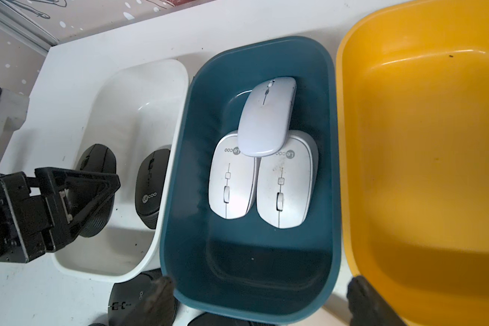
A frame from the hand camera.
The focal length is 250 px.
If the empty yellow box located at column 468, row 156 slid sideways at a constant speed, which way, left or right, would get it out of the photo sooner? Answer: right
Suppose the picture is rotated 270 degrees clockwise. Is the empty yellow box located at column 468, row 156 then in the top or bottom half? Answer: top
